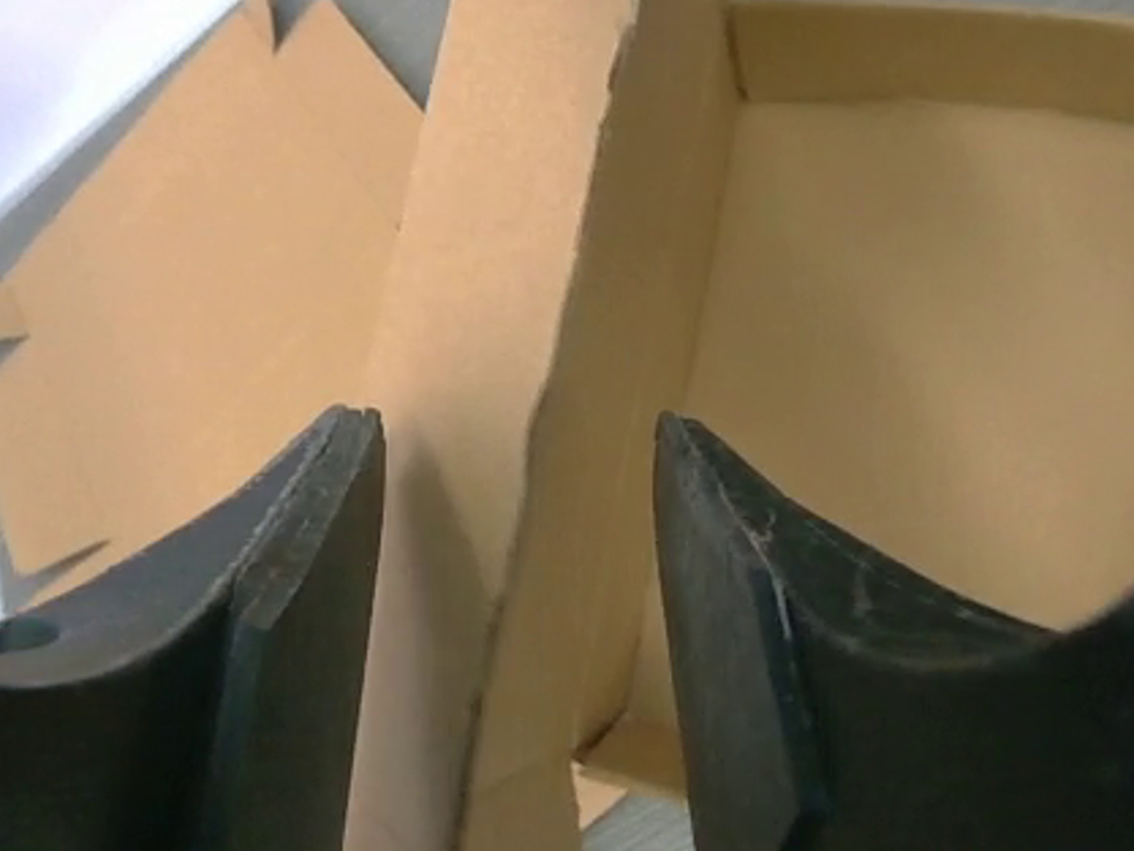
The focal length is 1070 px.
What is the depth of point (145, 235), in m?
0.682
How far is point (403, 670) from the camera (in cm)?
14.9
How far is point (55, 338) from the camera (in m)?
0.698
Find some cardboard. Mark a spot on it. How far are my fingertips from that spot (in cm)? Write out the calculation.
Where the fingertips would meet: at (517, 438), depth: about 14.9 cm
Cardboard: at (186, 314), depth: about 63.8 cm
Forward = object depth - fingertip depth = 63.8 - 14.9 = 48.9 cm
Right of the fingertips: about -20.9 cm
Down from the fingertips: about -1.4 cm
Straight-line distance = sqrt(forward^2 + right^2 + down^2) = sqrt(48.9^2 + (-20.9)^2 + (-1.4)^2) = 53.2 cm
